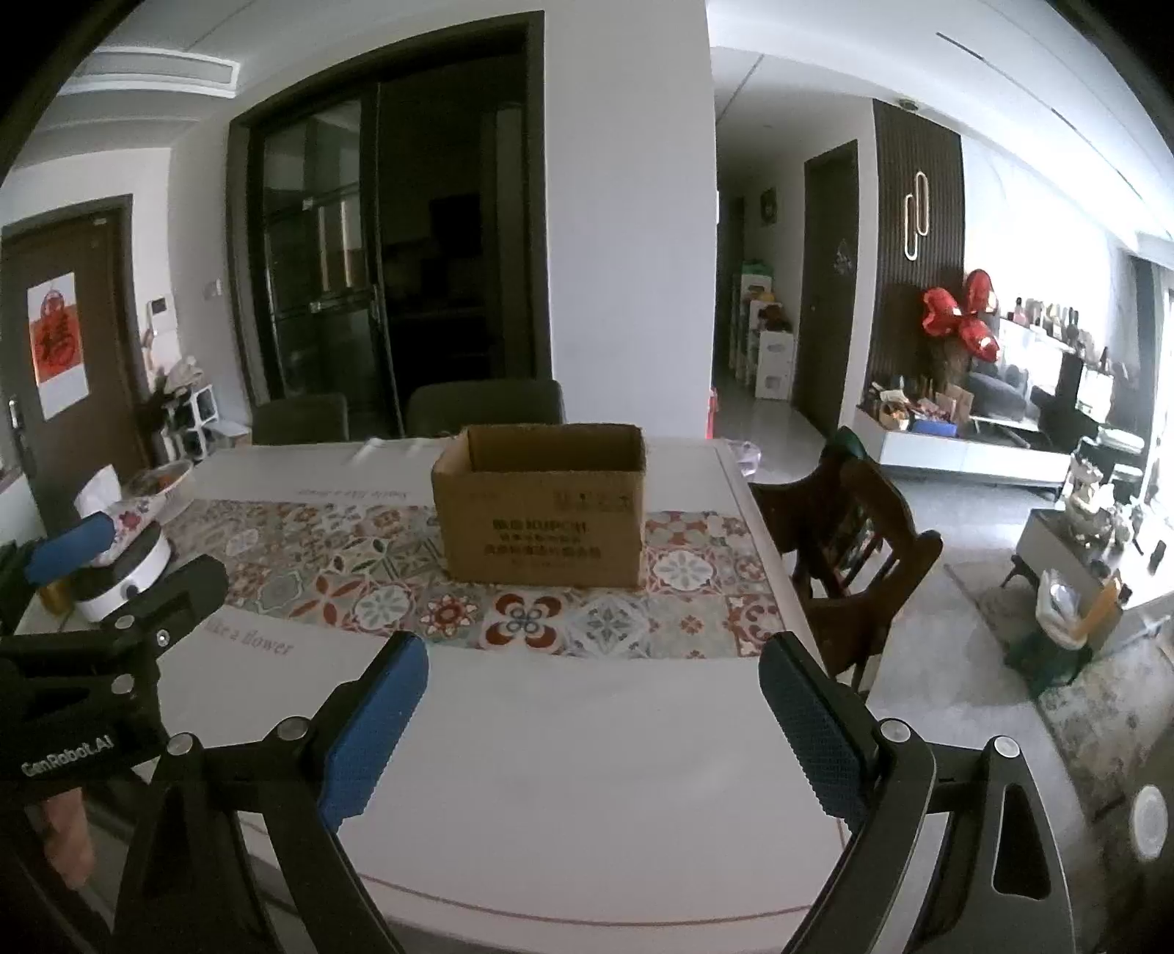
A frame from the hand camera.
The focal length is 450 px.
1. Is the wooden chair at (852, 544)'s center x pixel coordinate less than the runner at (367, 588)'s?
No.
2. As the camera sees it, on which side, right or left, is the wooden chair at (852, 544) free to be touched without a sideways swipe also catching the runner at (367, 588)?
Right.
